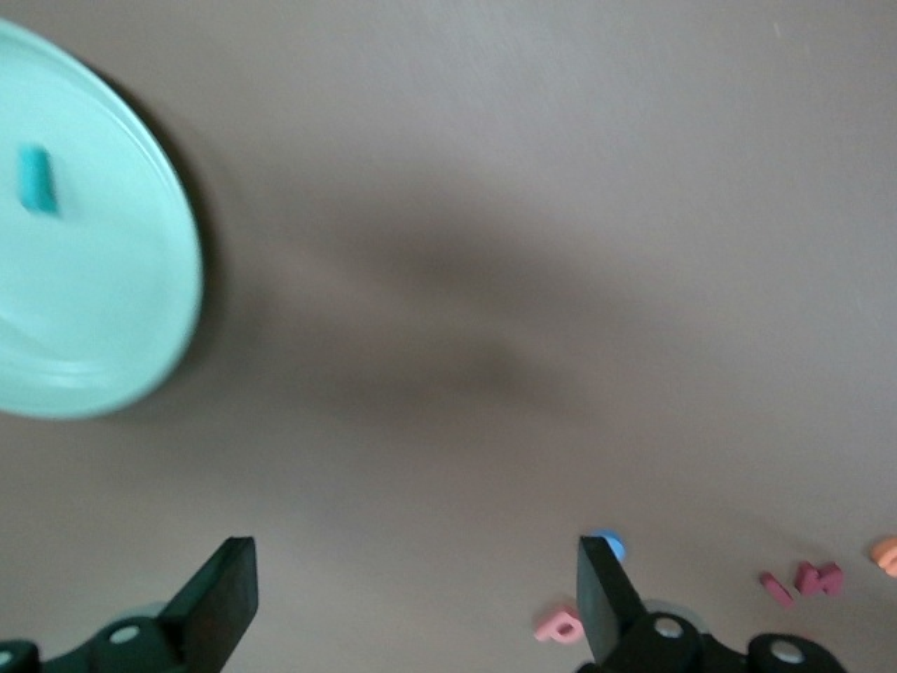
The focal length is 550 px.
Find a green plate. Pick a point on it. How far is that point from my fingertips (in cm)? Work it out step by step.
Where the fingertips would meet: pixel (418, 548), depth ≈ 16.4 cm
Green plate: pixel (101, 258), depth ≈ 29.3 cm
Ahead = object depth − fingertip depth = 29.3 − 16.4 = 12.9 cm
Right of the fingertips ≈ -18.1 cm
Down from the fingertips ≈ -10.8 cm
Distance = √(ahead² + right² + down²) = √(12.9² + (-18.1)² + (-10.8)²) = 24.7 cm
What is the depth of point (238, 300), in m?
0.30
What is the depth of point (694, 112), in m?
0.26
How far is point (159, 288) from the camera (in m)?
0.30
